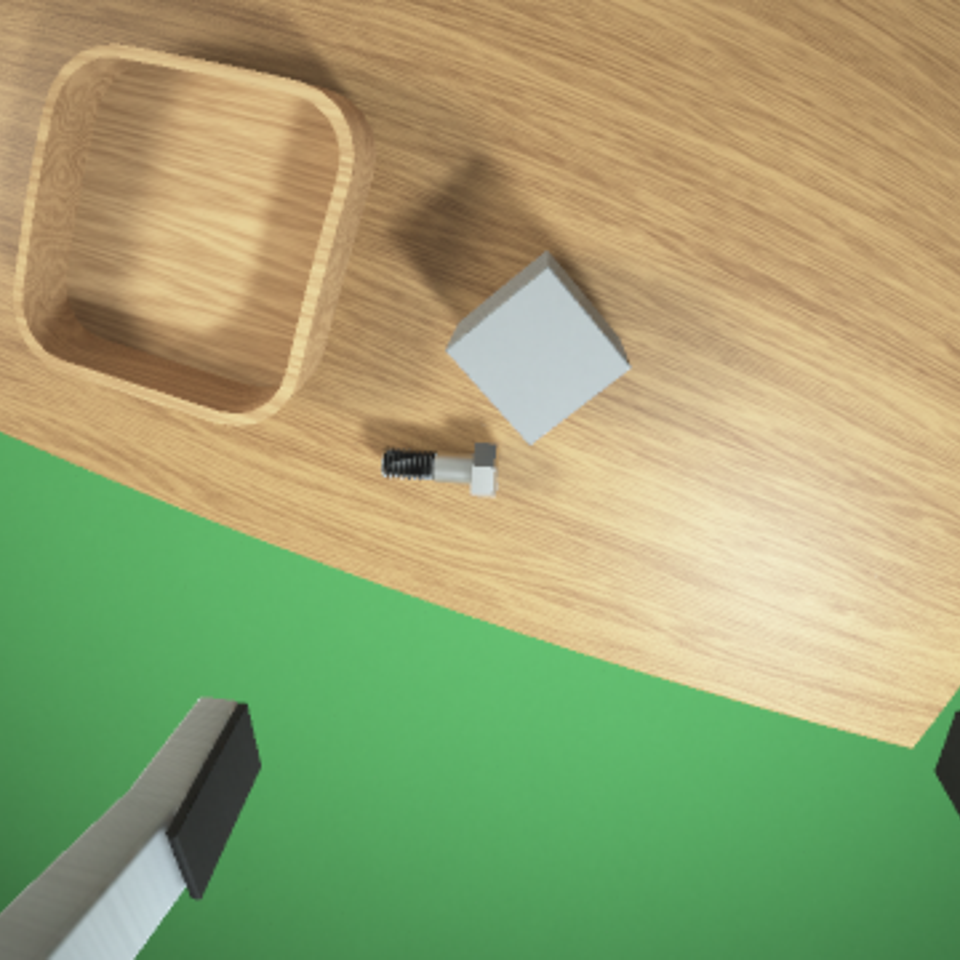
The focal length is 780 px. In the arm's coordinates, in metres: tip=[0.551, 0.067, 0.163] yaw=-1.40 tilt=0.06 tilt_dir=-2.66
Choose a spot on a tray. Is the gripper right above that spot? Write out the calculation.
Tray: at (190, 230)
Going straight down, the gripper lands at: (567, 356)
Offset right in the picture ≈ -0.183 m
Offset up in the picture ≈ 0.051 m
Picture right, in the arm's axes = (cos(yaw), sin(yaw)) = (cos(-1.40), sin(-1.40)) = (0.170, -0.985)
Picture up, in the arm's axes = (-sin(yaw), cos(yaw)) = (0.985, 0.170)
Move = offset right × picture right + offset up × picture up = -0.183 × (0.170, -0.985) + 0.051 × (0.985, 0.170) = (0.019, 0.189) m
New position = tip + move = (0.551, 0.067) + (0.019, 0.189) = (0.570, 0.256) m
Length of the move = √(0.019² + 0.189²) = 0.190 m
Lined up (within 0.02 m)? 0.190 ≥ 0.02, so no
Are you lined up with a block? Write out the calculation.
Block: at (537, 348)
Going straight down, the gripper lands at: (567, 356)
Offset right in the picture ≈ -0.013 m
Offset up in the picture ≈ 0.003 m
Picture right, in the arm's axes = (cos(yaw), sin(yaw)) = (cos(-1.40), sin(-1.40)) = (0.170, -0.985)
Picture up, in the arm's axes = (-sin(yaw), cos(yaw)) = (0.985, 0.170)
Move = offset right × picture right + offset up × picture up = -0.013 × (0.170, -0.985) + 0.003 × (0.985, 0.170) = (0.001, 0.013) m
New position = tip + move = (0.551, 0.067) + (0.001, 0.013) = (0.552, 0.080) m
Length of the move = √(0.001² + 0.013²) = 0.013 m
Lined up (within 0.02 m)? 0.013 < 0.02, so yes
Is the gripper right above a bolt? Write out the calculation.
Bolt: at (446, 468)
Going straight down, the gripper lands at: (567, 356)
Offset right in the picture ≈ -0.055 m
Offset up in the picture ≈ -0.065 m
Picture right, in the arm's axes = (cos(yaw), sin(yaw)) = (cos(-1.40), sin(-1.40)) = (0.170, -0.985)
Picture up, in the arm's axes = (-sin(yaw), cos(yaw)) = (0.985, 0.170)
Move = offset right × picture right + offset up × picture up = -0.055 × (0.170, -0.985) + (-0.065) × (0.985, 0.170) = (-0.073, 0.043) m
New position = tip + move = (0.551, 0.067) + (-0.073, 0.043) = (0.478, 0.110) m
Length of the move = √((-0.073)² + 0.043²) = 0.085 m
Lined up (within 0.02 m)? 0.085 ≥ 0.02, so no
